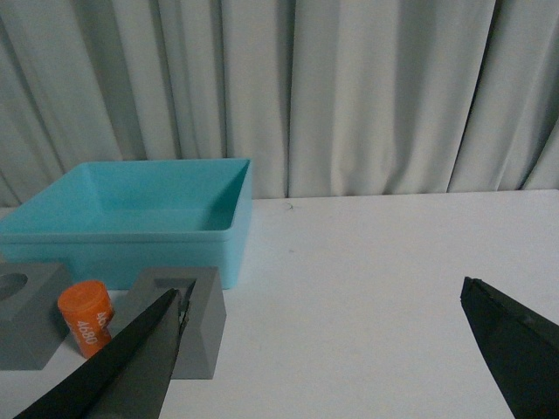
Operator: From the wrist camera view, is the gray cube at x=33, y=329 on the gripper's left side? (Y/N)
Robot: Y
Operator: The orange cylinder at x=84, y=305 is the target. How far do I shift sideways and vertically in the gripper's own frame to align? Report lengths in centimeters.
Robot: Left by 21.0 cm; down by 18.9 cm
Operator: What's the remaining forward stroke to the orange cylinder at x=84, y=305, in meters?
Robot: 0.183 m
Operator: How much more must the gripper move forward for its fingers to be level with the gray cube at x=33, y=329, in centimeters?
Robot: 18.2 cm
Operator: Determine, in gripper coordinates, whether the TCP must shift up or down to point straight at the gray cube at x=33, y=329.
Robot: Down
